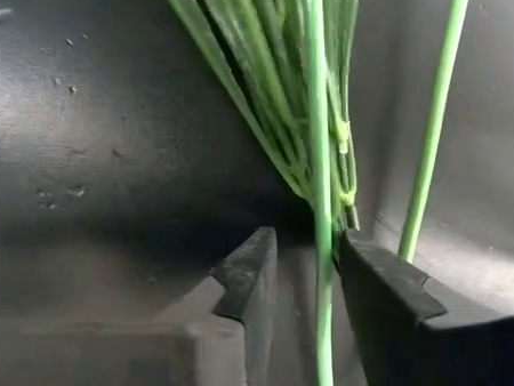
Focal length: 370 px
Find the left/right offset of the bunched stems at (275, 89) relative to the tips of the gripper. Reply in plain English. For the fingers to line up with the bunched stems at (275, 89), the hand should shift 11 mm to the left.
